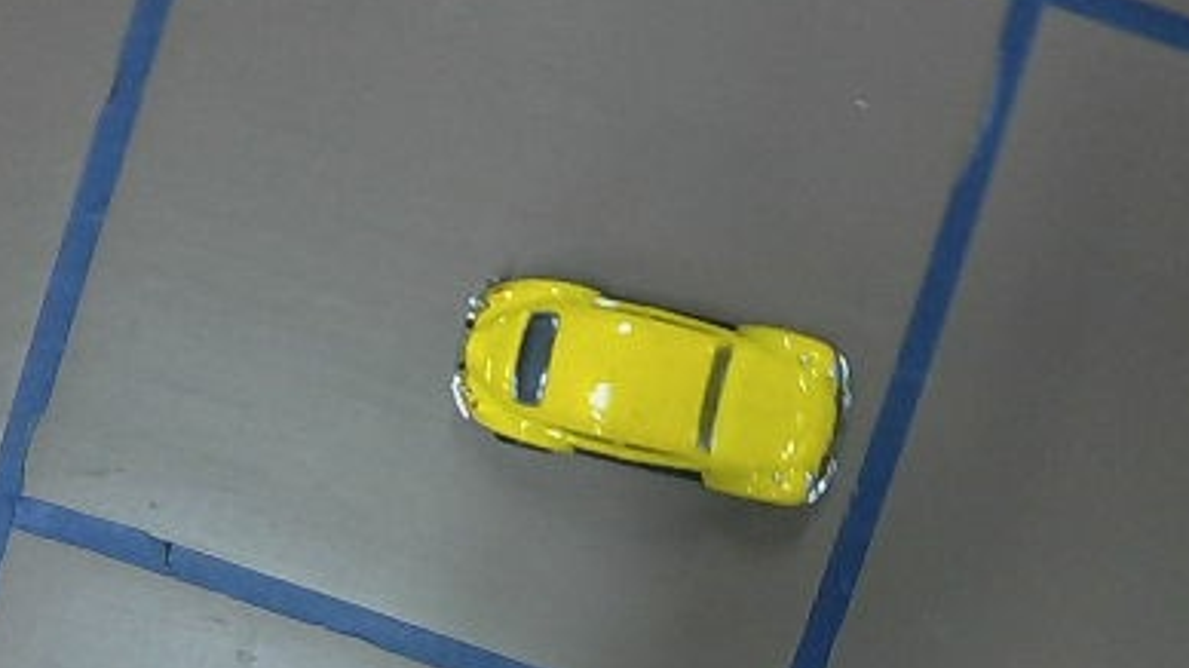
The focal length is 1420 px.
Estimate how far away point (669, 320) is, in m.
0.392
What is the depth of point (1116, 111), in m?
0.415
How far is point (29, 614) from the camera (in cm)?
42.2
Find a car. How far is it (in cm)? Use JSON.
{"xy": [568, 372], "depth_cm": 38.5}
